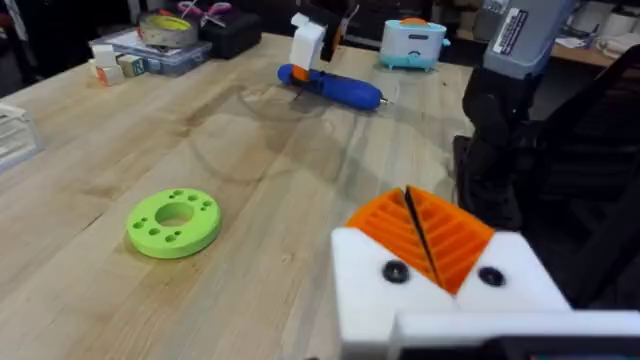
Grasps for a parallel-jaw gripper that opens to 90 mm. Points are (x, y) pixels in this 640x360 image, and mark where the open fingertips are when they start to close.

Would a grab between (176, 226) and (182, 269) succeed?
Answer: Yes

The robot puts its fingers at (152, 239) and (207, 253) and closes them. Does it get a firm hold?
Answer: No

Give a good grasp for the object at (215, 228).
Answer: [[174, 223], [192, 268]]

